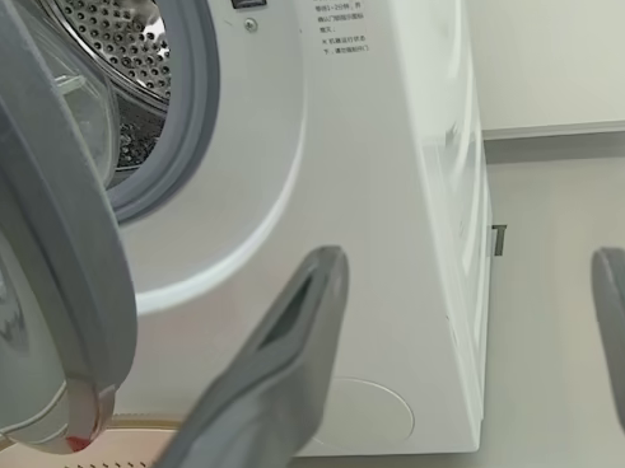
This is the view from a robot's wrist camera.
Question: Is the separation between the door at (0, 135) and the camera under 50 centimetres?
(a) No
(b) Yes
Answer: b

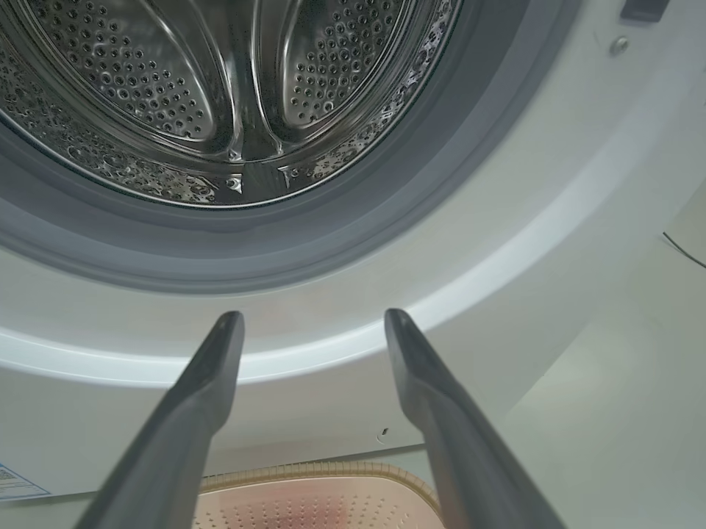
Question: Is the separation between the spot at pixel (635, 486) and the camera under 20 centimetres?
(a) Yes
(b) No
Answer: b

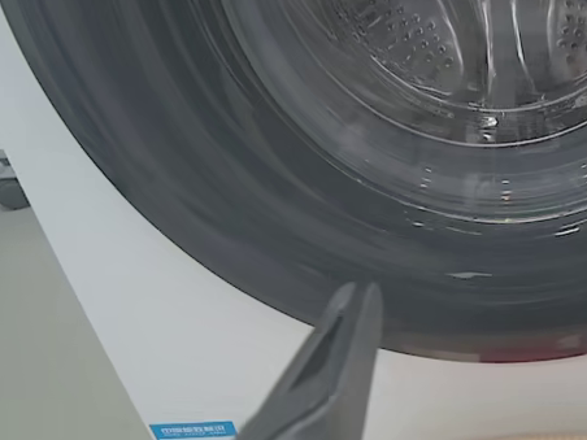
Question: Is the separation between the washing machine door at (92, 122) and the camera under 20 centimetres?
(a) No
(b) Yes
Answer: a

